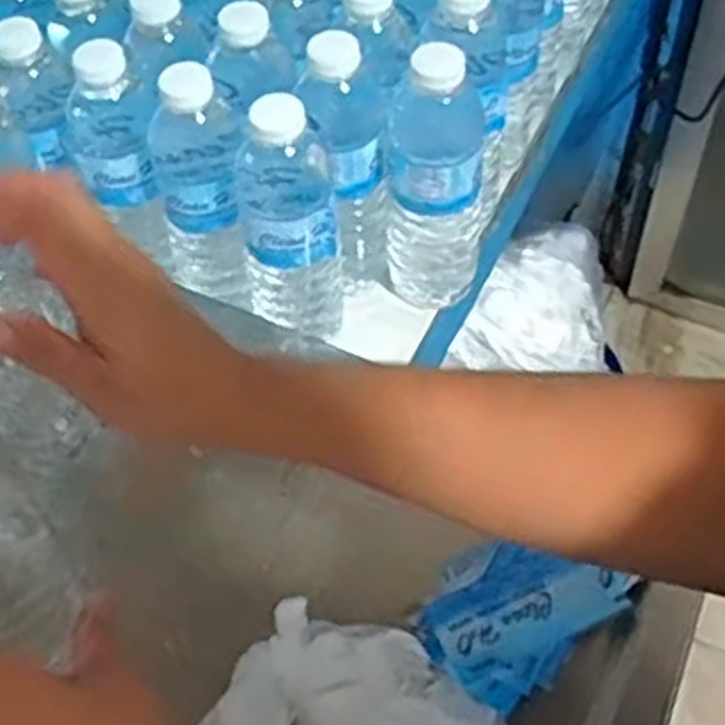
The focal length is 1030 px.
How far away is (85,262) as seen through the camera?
0.415 m

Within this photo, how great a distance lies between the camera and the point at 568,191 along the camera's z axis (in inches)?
66.55

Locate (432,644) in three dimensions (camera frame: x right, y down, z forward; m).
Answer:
(0.034, 0.142, 0.558)

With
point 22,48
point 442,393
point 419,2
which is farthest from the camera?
point 419,2

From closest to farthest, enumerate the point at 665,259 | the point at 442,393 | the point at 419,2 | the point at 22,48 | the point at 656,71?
1. the point at 442,393
2. the point at 22,48
3. the point at 419,2
4. the point at 656,71
5. the point at 665,259

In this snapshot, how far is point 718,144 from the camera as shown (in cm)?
187.1

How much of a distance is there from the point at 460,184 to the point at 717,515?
292 millimetres

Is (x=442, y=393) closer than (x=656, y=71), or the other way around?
(x=442, y=393)

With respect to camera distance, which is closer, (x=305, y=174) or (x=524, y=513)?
(x=524, y=513)

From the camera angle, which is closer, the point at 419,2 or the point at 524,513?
the point at 524,513

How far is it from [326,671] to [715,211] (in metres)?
1.497

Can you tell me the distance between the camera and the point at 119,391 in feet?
1.340

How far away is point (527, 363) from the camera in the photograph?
1.042 meters

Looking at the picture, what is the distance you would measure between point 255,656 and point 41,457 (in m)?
0.185

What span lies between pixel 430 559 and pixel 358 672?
0.291 ft

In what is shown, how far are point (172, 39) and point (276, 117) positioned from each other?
139 mm

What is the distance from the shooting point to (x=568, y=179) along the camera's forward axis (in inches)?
65.82

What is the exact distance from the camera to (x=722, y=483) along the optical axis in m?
0.397

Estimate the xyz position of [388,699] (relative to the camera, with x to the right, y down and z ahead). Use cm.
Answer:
(1.1, 16.2, 53.5)

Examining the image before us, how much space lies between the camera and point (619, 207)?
5.472 ft

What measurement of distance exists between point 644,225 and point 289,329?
111.9 centimetres

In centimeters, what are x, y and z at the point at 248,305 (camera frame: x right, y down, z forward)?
(-7.8, -4.0, 69.9)

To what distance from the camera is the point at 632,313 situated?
1766 millimetres
